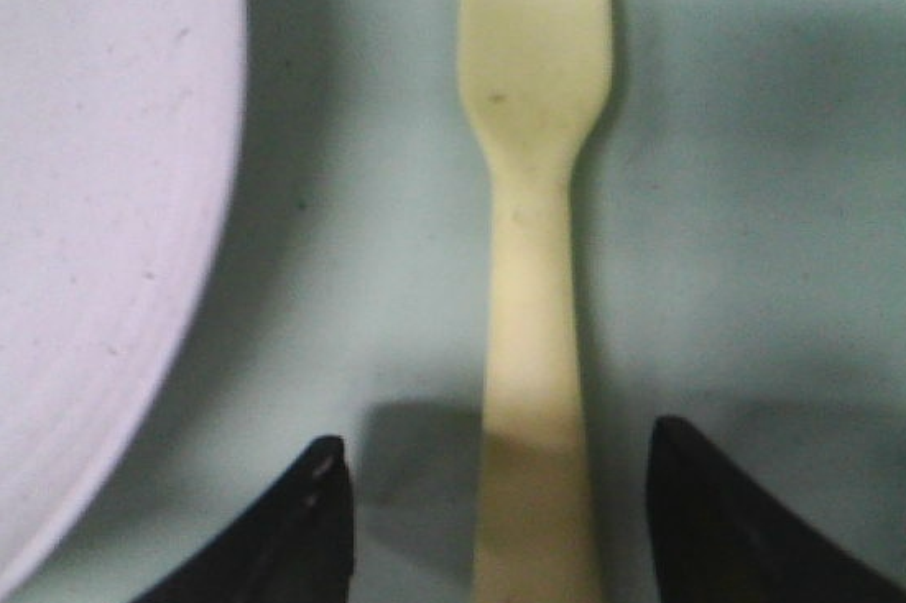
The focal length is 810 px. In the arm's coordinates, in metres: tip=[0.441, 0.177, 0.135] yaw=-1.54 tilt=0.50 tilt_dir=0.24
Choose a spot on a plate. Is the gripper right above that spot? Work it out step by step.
Plate: pixel (87, 202)
Where the gripper would land: (516, 483)
Error right in the picture ≈ -0.071 m
Error up in the picture ≈ 0.047 m
Picture right, in the arm's axes = (cos(yaw), sin(yaw)) = (cos(-1.54), sin(-1.54)) = (0.031, -1.000)
Picture up, in the arm's axes = (-sin(yaw), cos(yaw)) = (1.000, 0.031)
Move = error right × picture right + error up × picture up = -0.071 × (0.031, -1.000) + 0.047 × (1.000, 0.031) = (0.045, 0.072) m
New position = tip + move = (0.441, 0.177) + (0.045, 0.072) = (0.486, 0.249) m
Distance to move = √(0.045² + 0.072²) = 0.085 m
Lined up (within 0.02 m)? 0.085 ≥ 0.02, so no
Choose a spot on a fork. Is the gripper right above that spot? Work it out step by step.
Fork: pixel (536, 303)
Where the gripper would land: (516, 483)
Error right in the picture ≈ 0.004 m
Error up in the picture ≈ 0.027 m
Picture right, in the arm's axes = (cos(yaw), sin(yaw)) = (cos(-1.54), sin(-1.54)) = (0.031, -1.000)
Picture up, in the arm's axes = (-sin(yaw), cos(yaw)) = (1.000, 0.031)
Move = error right × picture right + error up × picture up = 0.004 × (0.031, -1.000) + 0.027 × (1.000, 0.031) = (0.027, -0.003) m
New position = tip + move = (0.441, 0.177) + (0.027, -0.003) = (0.468, 0.174) m
Distance to move = √(0.027² + (-0.003)²) = 0.027 m
Lined up (within 0.02 m)? 0.027 ≥ 0.02, so no
